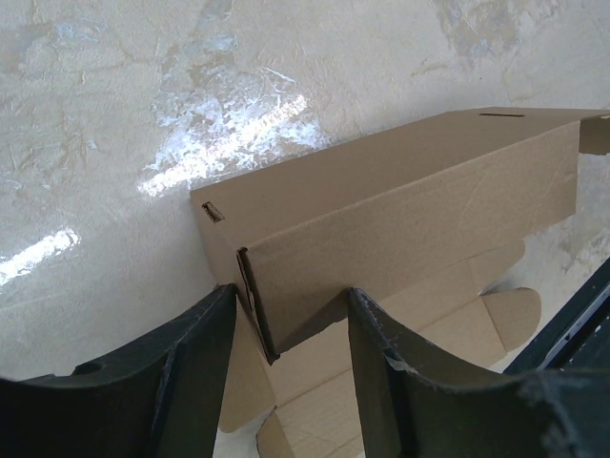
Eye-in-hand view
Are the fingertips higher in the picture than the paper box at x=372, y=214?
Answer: no
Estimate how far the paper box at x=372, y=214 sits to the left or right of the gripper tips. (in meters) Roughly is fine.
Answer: 0.03 to the right
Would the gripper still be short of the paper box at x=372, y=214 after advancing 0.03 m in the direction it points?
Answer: no
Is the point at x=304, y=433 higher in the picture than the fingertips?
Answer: no
